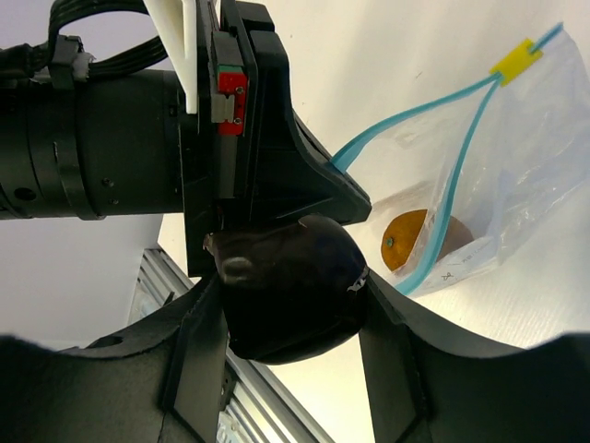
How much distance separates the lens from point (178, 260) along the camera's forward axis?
68.9 centimetres

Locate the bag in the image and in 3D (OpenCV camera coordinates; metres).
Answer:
(526, 157), at (0.181, -0.054, 0.283)

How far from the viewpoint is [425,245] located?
25.5 centimetres

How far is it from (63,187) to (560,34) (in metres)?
0.344

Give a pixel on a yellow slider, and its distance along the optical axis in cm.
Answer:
(514, 62), 29.3 cm

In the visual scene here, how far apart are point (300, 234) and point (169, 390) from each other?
6.4cm

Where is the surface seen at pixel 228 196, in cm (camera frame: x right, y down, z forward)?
(-2.5, -1.0, 12.9)

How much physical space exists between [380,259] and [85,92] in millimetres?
308

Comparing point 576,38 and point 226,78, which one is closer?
point 226,78

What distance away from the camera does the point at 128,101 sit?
11.8cm

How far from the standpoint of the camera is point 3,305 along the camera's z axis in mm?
672

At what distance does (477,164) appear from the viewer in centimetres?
31.0

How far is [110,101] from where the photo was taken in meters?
0.116

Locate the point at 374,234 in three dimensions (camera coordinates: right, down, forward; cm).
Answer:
(8.0, 1.0, 37.8)

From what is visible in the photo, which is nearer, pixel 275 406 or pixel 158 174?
pixel 158 174

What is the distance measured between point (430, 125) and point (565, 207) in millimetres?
134

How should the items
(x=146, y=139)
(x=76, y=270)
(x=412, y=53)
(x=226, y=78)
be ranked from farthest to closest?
1. (x=76, y=270)
2. (x=412, y=53)
3. (x=146, y=139)
4. (x=226, y=78)

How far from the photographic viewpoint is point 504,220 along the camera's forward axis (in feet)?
0.956

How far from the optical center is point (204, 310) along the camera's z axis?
98 millimetres
